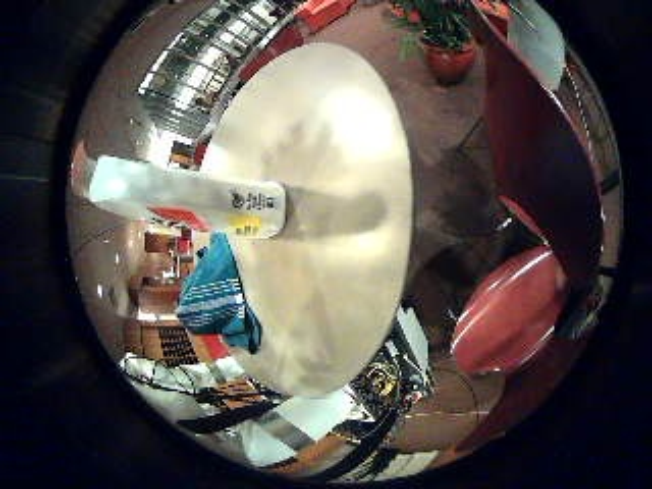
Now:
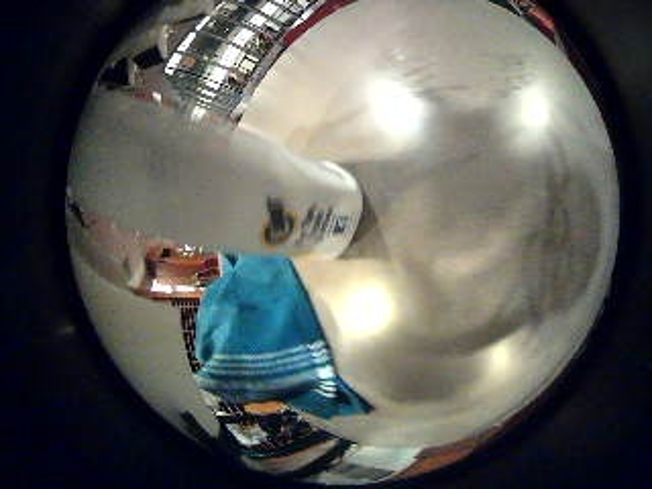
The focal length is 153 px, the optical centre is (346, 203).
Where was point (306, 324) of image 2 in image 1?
[231, 271]
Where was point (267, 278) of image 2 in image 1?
[218, 253]
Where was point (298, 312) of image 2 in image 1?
[228, 266]
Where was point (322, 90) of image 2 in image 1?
[240, 148]
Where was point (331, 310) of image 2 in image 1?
[240, 260]
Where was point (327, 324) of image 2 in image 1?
[239, 269]
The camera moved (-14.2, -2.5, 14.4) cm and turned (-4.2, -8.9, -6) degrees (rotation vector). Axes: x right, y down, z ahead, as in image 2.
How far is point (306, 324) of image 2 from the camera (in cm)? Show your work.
In image 1: (231, 271)
Lens distortion: too large to triangulate
Depth ~ 10.7 cm
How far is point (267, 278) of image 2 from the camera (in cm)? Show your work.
In image 1: (218, 253)
Lens distortion: too large to triangulate
Depth ~ 14.7 cm
